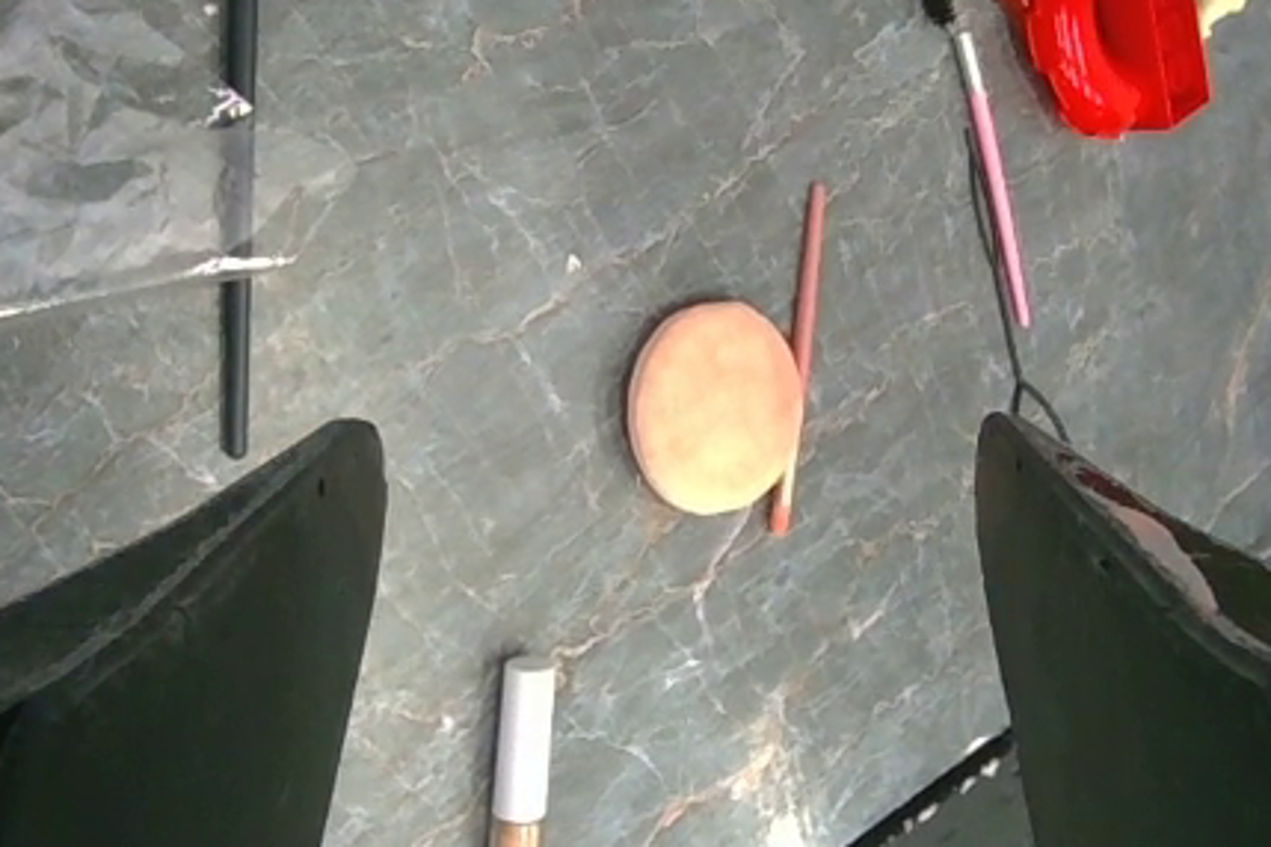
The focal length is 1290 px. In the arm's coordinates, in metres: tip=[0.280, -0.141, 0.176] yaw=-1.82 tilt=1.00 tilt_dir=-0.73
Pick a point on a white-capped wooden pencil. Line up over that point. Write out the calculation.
White-capped wooden pencil: at (516, 824)
Going straight down, the gripper lands at: (242, 344)
Offset right in the image ≈ 0.065 m
Offset up in the image ≈ -0.126 m
Image right, in the arm's axes = (cos(yaw), sin(yaw)) = (cos(-1.82), sin(-1.82)) = (-0.247, -0.969)
Image up, in the arm's axes = (-sin(yaw), cos(yaw)) = (0.969, -0.247)
Move = offset right · image right + offset up · image up = 0.065 · (-0.247, -0.969) + (-0.126) · (0.969, -0.247) = (-0.138, -0.032) m
Goal = tip + move = (0.280, -0.141) + (-0.138, -0.032) = (0.142, -0.173) m
Distance to move = √((-0.138)² + (-0.032)²) = 0.142 m
Lined up before moving (within 0.02 m)? 0.142 ≥ 0.02, so no
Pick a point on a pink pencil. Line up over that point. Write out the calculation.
Pink pencil: at (813, 259)
Going straight down, the gripper lands at: (242, 344)
Offset right in the image ≈ 0.169 m
Offset up in the image ≈ 0.016 m
Image right, in the arm's axes = (cos(yaw), sin(yaw)) = (cos(-1.82), sin(-1.82)) = (-0.247, -0.969)
Image up, in the arm's axes = (-sin(yaw), cos(yaw)) = (0.969, -0.247)
Move = offset right · image right + offset up · image up = 0.169 · (-0.247, -0.969) + 0.016 · (0.969, -0.247) = (-0.026, -0.168) m
Goal = tip + move = (0.280, -0.141) + (-0.026, -0.168) = (0.254, -0.309) m
Distance to move = √((-0.026)² + (-0.168)²) = 0.170 m
Lined up before moving (within 0.02 m)? 0.170 ≥ 0.02, so no
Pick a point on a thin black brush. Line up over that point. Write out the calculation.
Thin black brush: at (241, 39)
Going straight down, the gripper lands at: (242, 344)
Offset right in the image ≈ -0.001 m
Offset up in the image ≈ 0.067 m
Image right, in the arm's axes = (cos(yaw), sin(yaw)) = (cos(-1.82), sin(-1.82)) = (-0.247, -0.969)
Image up, in the arm's axes = (-sin(yaw), cos(yaw)) = (0.969, -0.247)
Move = offset right · image right + offset up · image up = -0.001 · (-0.247, -0.969) + 0.067 · (0.969, -0.247) = (0.065, -0.016) m
Goal = tip + move = (0.280, -0.141) + (0.065, -0.016) = (0.345, -0.157) m
Distance to move = √(0.065² + (-0.016)²) = 0.067 m
Lined up before moving (within 0.02 m)? 0.067 ≥ 0.02, so no
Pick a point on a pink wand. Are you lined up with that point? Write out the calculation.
Pink wand: at (985, 143)
Going straight down, the gripper lands at: (242, 344)
Offset right in the image ≈ 0.244 m
Offset up in the image ≈ 0.053 m
Image right, in the arm's axes = (cos(yaw), sin(yaw)) = (cos(-1.82), sin(-1.82)) = (-0.247, -0.969)
Image up, in the arm's axes = (-sin(yaw), cos(yaw)) = (0.969, -0.247)
Move = offset right · image right + offset up · image up = 0.244 · (-0.247, -0.969) + 0.053 · (0.969, -0.247) = (-0.009, -0.250) m
Goal = tip + move = (0.280, -0.141) + (-0.009, -0.250) = (0.271, -0.391) m
Distance to move = √((-0.009)² + (-0.250)²) = 0.250 m
Lined up (within 0.02 m)? 0.250 ≥ 0.02, so no
